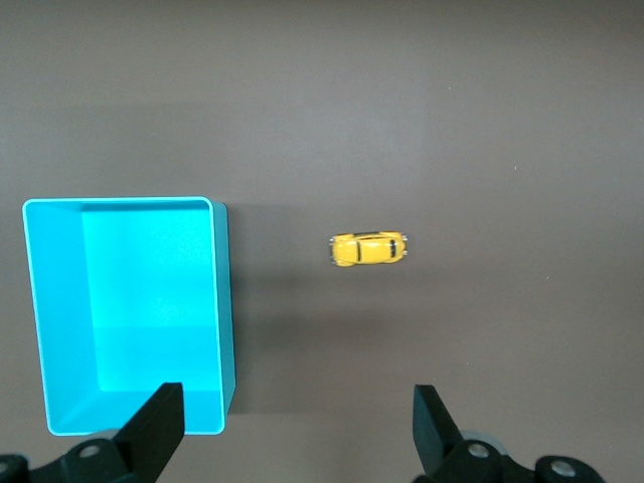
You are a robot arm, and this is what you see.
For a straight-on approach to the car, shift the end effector 7.3 centimetres to the right and 2.3 centimetres up.
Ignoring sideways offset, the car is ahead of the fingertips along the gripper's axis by 39.7 centimetres.
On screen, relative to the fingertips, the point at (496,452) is lower.
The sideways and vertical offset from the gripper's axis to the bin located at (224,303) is 13.4 centimetres to the left and 5.4 centimetres down.
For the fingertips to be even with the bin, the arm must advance 39.0 centimetres.
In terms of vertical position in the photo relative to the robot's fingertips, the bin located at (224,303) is further up.
